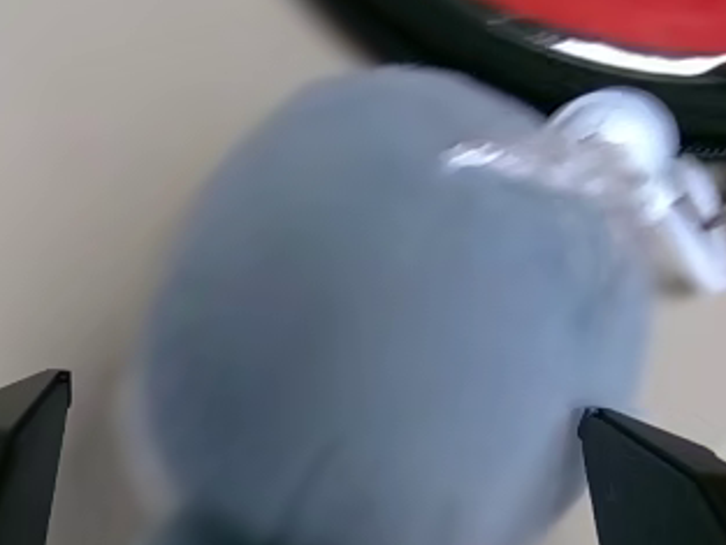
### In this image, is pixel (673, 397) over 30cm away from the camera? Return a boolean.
false

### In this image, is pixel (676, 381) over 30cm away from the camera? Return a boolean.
false

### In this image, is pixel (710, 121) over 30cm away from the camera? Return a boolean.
false

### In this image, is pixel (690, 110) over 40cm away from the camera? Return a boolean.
false

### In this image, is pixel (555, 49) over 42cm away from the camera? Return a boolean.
false

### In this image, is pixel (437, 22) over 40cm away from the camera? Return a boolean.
false

